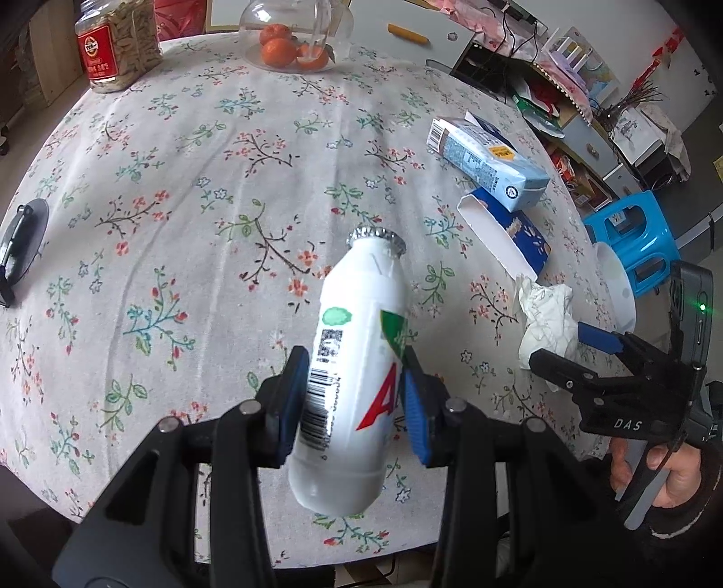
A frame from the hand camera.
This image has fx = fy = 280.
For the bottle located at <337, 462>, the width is 3.1 cm.
